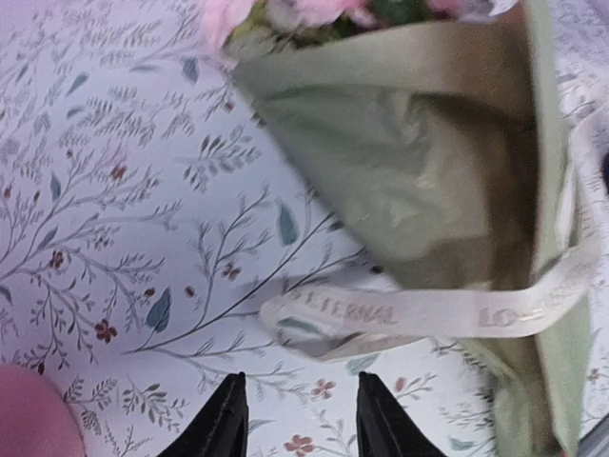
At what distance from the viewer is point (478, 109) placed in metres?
0.178

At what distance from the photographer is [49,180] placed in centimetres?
23.1

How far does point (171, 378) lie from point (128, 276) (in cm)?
8.0

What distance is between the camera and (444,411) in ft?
0.647

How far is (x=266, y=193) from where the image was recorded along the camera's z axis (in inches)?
9.26

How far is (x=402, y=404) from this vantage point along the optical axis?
0.199 meters

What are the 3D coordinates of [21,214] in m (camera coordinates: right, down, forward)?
(-0.258, -0.009, 0.222)

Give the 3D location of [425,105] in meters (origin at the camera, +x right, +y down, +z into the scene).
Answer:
(0.076, -0.073, 0.181)

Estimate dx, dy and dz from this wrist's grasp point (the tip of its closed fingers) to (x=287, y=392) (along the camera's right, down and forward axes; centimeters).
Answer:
(-1.0, 6.2, 10.5)

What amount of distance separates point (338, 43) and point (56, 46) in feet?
1.174

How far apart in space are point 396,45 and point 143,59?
245mm

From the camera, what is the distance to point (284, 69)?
0.625 feet

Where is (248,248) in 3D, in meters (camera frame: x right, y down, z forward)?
(-0.037, 0.017, 0.224)

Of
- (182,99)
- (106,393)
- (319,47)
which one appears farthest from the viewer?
(182,99)

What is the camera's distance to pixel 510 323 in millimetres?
135

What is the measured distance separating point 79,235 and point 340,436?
250 mm

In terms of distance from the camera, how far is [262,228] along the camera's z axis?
228 mm

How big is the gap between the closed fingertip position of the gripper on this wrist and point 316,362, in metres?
0.120

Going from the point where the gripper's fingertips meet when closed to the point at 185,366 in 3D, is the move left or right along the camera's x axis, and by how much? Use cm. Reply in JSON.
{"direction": "left", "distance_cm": 8.1}

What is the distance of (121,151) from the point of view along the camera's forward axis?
0.240m

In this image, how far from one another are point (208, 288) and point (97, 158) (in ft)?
0.500

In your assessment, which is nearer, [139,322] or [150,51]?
[139,322]

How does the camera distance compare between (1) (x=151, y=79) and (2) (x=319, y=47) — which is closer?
(2) (x=319, y=47)

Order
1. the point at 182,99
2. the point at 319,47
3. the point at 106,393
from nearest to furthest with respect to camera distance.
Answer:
the point at 319,47
the point at 106,393
the point at 182,99

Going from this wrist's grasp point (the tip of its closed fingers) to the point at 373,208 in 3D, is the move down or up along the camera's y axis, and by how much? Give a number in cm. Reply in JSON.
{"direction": "up", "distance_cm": 6.2}

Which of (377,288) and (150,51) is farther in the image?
(150,51)

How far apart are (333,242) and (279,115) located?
103 mm
